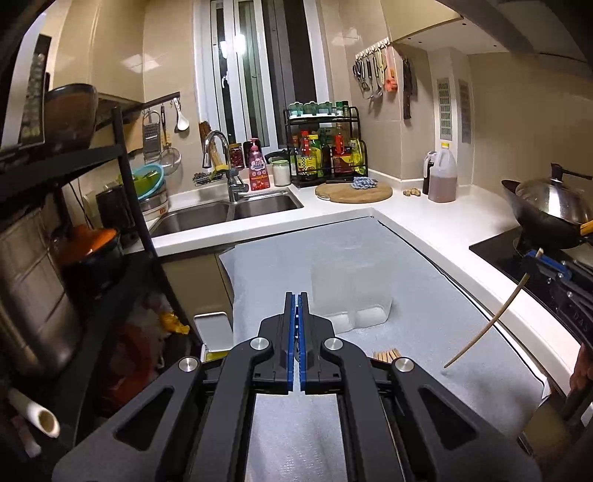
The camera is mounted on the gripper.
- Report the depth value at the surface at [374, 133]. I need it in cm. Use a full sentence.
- Judging by eye, the surface at [374, 133] is 101.3 centimeters from the camera.
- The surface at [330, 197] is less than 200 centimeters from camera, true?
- yes
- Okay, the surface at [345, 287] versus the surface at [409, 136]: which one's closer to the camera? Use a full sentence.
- Comparing the surface at [345, 287] and the surface at [409, 136], the smaller distance from the camera belongs to the surface at [345, 287].
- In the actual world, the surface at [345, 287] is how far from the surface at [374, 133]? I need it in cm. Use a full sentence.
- The segment joining the surface at [345, 287] and the surface at [374, 133] has a length of 95.5 centimeters.
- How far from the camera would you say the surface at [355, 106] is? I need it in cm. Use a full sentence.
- Looking through the camera, the surface at [355, 106] is about 110.2 centimeters away.
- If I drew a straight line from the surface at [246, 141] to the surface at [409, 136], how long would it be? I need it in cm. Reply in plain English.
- Straight-line distance, the surface at [246, 141] to the surface at [409, 136]: 84.1 centimeters.
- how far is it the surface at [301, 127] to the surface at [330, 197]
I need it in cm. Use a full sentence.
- The actual distance between the surface at [301, 127] and the surface at [330, 197] is close to 47.8 centimeters.
